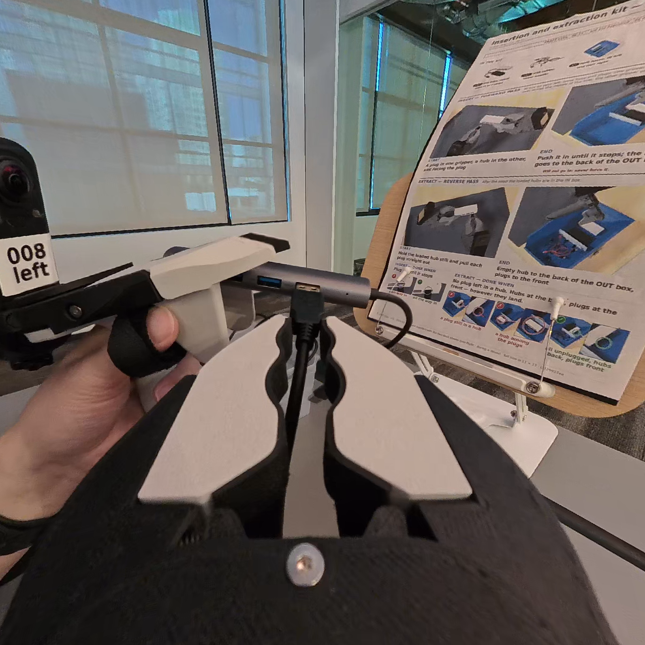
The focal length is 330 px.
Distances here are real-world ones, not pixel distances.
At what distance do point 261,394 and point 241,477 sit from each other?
0.083 feet

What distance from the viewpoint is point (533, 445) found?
1.451 feet

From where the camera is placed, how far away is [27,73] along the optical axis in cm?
200.7

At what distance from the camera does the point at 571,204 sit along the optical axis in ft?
1.128

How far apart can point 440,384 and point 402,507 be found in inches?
21.61

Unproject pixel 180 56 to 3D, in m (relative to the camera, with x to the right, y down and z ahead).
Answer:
(-1.096, -2.027, 2.560)

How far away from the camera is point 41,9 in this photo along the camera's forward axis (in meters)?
1.993

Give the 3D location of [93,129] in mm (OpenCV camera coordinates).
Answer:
(-1612, -1342, 2286)

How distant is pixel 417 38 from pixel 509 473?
5.595m

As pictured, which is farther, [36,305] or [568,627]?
[36,305]

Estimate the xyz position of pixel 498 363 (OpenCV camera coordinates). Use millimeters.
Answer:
(190, 46, 362)

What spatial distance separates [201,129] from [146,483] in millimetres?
3334

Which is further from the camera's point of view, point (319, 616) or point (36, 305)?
point (36, 305)

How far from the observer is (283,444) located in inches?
2.85

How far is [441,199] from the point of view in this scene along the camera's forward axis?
0.436 meters

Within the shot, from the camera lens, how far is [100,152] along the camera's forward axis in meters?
2.341

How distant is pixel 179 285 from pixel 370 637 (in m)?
0.139

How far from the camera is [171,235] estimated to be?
274.3cm

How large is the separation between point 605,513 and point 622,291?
0.787ft

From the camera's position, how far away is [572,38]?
1.356 feet
